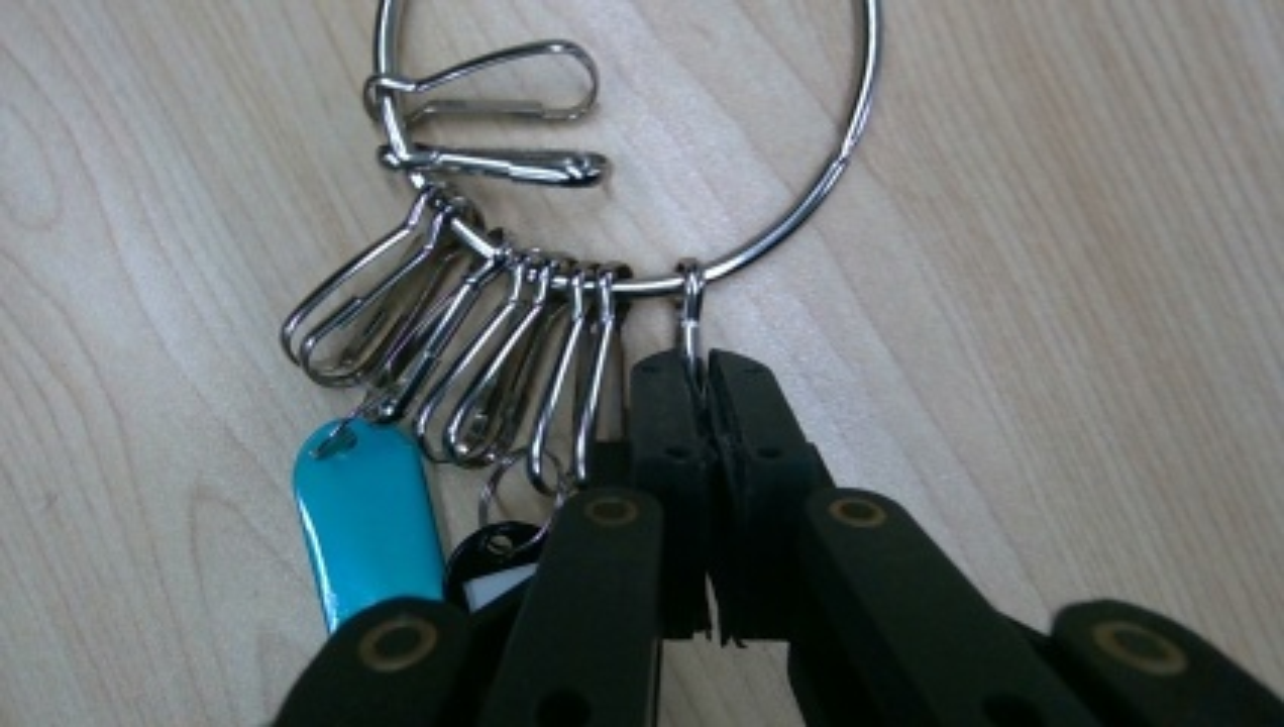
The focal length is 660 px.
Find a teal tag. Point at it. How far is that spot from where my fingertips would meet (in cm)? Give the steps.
Where the fingertips would meet: pixel (692, 413), depth ≈ 11.2 cm
Teal tag: pixel (358, 474), depth ≈ 10.7 cm
Forward = object depth − fingertip depth = 10.7 − 11.2 = -0.5 cm
Right of the fingertips ≈ -5.5 cm
Down from the fingertips ≈ 0.9 cm
Distance = √(forward² + right² + down²) = √((-0.5)² + (-5.5)² + 0.9²) = 5.6 cm
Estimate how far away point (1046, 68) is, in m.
0.114
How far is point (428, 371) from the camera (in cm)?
11.2
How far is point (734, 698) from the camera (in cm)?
11.6
